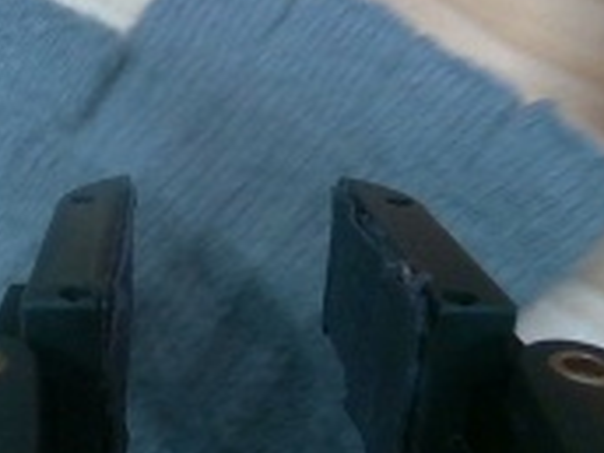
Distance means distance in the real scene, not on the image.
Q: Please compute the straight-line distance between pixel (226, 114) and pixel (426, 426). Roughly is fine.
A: 3 inches
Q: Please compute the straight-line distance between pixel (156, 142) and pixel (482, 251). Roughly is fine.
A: 2 inches
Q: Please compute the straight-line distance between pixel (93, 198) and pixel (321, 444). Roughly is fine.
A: 2 inches
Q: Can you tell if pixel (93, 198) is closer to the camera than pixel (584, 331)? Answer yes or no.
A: yes
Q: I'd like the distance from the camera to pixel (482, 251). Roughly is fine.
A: 5 inches
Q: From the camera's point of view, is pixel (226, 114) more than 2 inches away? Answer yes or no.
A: yes
